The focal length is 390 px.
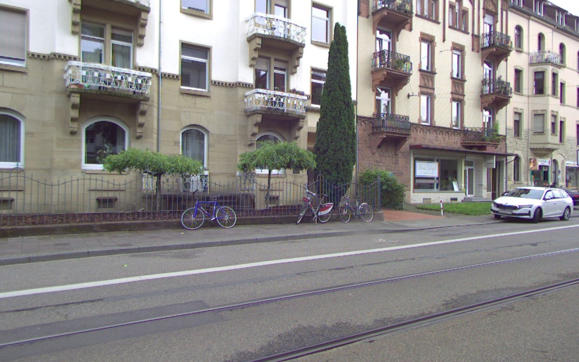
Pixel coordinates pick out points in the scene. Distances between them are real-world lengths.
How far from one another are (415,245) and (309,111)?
42.9 ft

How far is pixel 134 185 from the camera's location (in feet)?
51.5

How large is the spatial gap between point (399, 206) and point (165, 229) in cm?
1355

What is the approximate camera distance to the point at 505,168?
109 feet

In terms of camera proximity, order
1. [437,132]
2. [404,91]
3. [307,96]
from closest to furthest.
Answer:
[307,96]
[404,91]
[437,132]

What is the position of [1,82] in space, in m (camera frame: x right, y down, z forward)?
(-10.33, -3.40, 13.27)

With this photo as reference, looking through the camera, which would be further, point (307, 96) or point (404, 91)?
point (404, 91)

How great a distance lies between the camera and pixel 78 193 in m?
14.4

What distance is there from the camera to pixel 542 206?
18316 millimetres

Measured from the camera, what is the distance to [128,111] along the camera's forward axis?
15.6m

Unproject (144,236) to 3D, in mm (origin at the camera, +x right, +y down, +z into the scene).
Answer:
(-3336, 1227, 8788)

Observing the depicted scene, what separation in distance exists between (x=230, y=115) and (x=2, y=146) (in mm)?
9322

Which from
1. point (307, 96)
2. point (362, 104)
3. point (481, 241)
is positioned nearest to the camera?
point (481, 241)

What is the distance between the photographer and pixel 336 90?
15269 mm

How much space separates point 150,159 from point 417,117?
19.8 meters

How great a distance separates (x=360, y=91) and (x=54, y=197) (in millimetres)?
17046

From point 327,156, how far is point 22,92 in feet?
37.9

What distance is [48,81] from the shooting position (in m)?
14.0

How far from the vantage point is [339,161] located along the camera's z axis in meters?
15.2

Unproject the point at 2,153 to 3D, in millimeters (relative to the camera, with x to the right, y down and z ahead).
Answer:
(-10653, -976, 13773)

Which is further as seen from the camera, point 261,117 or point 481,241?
point 261,117

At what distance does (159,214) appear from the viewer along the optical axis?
432 inches
